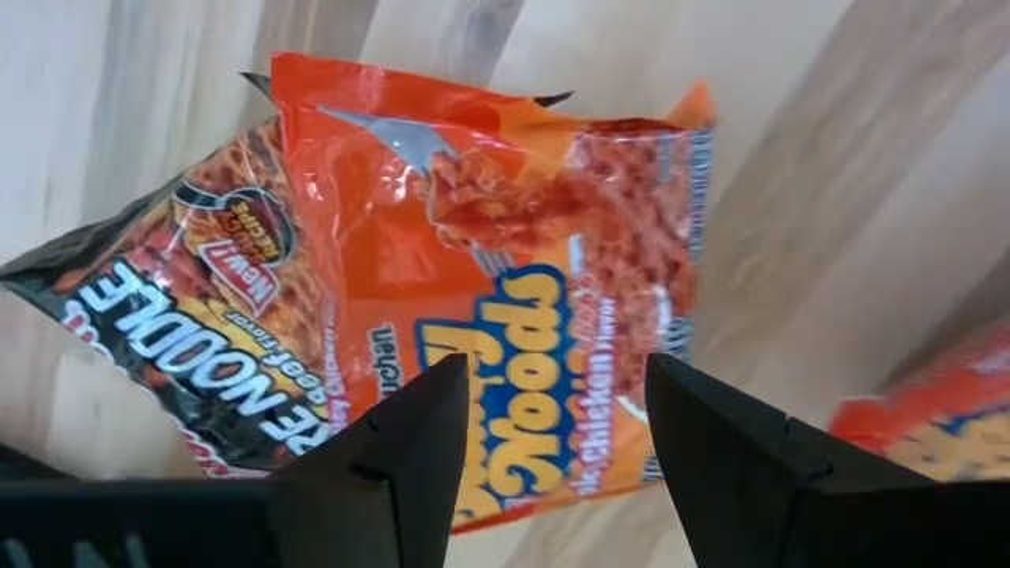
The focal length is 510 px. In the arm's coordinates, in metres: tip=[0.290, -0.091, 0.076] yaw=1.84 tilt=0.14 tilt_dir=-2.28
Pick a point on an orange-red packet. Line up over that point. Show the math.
Orange-red packet: at (505, 270)
Spot straight below the gripper: (556, 328)
Gap right in the image ≈ -0.014 m
Gap up in the image ≈ 0.017 m
Image right, in the arm's axes = (cos(yaw), sin(yaw)) = (cos(1.84), sin(1.84)) = (-0.266, 0.964)
Image up, in the arm's axes = (-sin(yaw), cos(yaw)) = (-0.964, -0.266)
Move = gap right * image right + gap up * image up = -0.014 * (-0.266, 0.964) + 0.017 * (-0.964, -0.266) = (-0.013, -0.018) m
New position = tip + move = (0.290, -0.091) + (-0.013, -0.018) = (0.277, -0.109) m
Distance to move = sqrt((-0.013)^2 + (-0.018)^2) = 0.022 m
Lined up before moving (within 0.02 m)? 0.022 >= 0.02, so no
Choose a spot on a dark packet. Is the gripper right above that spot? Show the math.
Dark packet: at (109, 341)
Spot straight below the gripper: (556, 328)
Gap right in the image ≈ -0.135 m
Gap up in the image ≈ -0.006 m
Image right, in the arm's axes = (cos(yaw), sin(yaw)) = (cos(1.84), sin(1.84)) = (-0.266, 0.964)
Image up, in the arm's axes = (-sin(yaw), cos(yaw)) = (-0.964, -0.266)
Move = gap right * image right + gap up * image up = -0.135 * (-0.266, 0.964) + (-0.006) * (-0.964, -0.266) = (0.042, -0.129) m
New position = tip + move = (0.290, -0.091) + (0.042, -0.129) = (0.332, -0.220) m
Distance to move = sqrt(0.042^2 + (-0.129)^2) = 0.136 m
Lined up (within 0.02 m)? 0.136 >= 0.02, so no
